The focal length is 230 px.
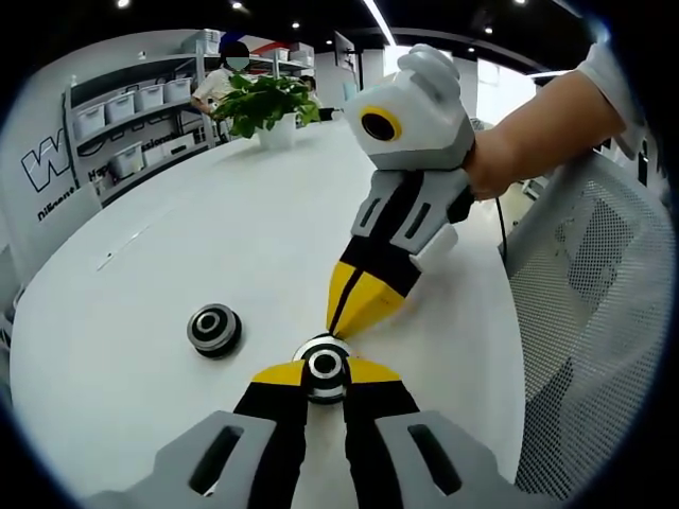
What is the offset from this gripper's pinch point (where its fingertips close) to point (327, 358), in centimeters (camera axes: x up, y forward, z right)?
(-0.2, 1.2, -0.8)

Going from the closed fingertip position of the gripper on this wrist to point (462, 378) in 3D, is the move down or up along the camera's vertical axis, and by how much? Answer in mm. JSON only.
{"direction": "down", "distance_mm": 25}

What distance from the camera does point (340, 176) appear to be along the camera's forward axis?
1.384 ft

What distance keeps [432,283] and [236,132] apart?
76.1cm

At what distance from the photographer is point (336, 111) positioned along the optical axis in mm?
1652

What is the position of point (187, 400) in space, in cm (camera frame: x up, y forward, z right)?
(-10.2, 11.1, -10.6)

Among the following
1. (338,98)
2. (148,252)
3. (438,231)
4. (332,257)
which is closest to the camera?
(438,231)

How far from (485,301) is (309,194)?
0.296 metres

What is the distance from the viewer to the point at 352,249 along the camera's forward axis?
152 mm

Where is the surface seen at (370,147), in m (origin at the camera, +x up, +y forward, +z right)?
(0.074, 0.135, 0.024)

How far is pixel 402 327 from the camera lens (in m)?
0.161

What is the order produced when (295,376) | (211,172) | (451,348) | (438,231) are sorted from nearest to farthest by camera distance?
(295,376) < (438,231) < (451,348) < (211,172)

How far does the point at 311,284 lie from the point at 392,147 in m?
0.132

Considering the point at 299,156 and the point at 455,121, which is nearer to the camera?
the point at 455,121

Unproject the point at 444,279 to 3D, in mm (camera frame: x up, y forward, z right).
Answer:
(-20, 198, 104)

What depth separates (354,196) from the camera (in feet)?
1.120

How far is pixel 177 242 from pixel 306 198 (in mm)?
209

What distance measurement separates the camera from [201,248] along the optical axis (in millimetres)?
252

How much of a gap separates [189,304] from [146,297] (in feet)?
0.239

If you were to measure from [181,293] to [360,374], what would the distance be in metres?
0.199

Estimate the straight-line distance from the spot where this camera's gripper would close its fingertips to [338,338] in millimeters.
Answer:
30

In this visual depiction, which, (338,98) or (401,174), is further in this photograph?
(338,98)

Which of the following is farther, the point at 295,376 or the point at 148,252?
the point at 148,252

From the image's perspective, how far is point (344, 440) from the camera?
100 mm

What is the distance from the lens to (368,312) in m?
0.134

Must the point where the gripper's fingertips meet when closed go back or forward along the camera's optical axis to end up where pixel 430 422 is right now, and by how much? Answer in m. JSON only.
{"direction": "back", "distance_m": 0.063}

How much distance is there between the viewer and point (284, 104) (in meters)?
0.584
